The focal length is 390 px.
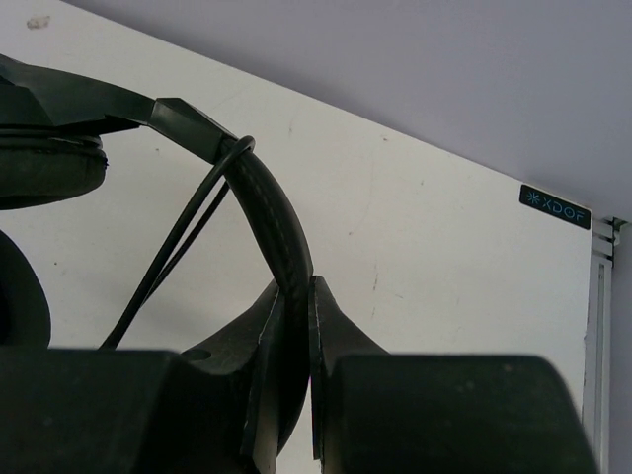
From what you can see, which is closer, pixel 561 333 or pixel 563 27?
pixel 563 27

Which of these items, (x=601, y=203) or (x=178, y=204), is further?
(x=601, y=203)

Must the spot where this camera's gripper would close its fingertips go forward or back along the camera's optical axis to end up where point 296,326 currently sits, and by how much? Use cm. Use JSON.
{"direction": "back", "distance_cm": 3.3}

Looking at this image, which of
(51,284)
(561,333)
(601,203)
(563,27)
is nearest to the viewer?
(563,27)

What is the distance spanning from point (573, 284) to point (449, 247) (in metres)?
0.175

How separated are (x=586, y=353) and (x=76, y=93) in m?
0.579

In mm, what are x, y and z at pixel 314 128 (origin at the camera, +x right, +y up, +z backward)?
(-2, 158, -535)

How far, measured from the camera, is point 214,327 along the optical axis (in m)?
0.422

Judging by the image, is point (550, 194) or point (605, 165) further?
point (550, 194)

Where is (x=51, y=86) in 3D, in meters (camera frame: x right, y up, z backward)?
(-0.084, 0.050, -0.121)

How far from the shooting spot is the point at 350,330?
0.099 meters

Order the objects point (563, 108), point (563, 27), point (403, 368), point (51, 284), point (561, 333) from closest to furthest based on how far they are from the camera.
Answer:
point (403, 368), point (563, 27), point (51, 284), point (563, 108), point (561, 333)

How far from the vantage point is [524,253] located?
514mm

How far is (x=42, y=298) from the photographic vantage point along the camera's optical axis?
0.565 ft

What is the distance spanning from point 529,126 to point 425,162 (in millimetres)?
135

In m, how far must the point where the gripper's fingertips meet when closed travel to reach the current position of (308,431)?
0.306

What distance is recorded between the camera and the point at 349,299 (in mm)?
456

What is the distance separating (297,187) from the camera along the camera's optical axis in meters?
0.499

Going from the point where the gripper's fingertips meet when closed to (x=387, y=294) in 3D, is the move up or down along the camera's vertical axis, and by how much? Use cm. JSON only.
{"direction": "down", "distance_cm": 4.6}

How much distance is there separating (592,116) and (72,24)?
69.0cm

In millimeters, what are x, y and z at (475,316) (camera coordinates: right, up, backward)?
(195, -90, -471)

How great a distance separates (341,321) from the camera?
0.106 meters

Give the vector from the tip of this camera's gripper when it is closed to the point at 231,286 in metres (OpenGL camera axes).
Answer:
(-0.090, -0.034, -0.291)

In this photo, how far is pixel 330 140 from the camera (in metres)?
0.532

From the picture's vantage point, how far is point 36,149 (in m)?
0.120

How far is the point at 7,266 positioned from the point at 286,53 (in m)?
0.451

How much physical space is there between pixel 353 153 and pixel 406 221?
0.119 metres
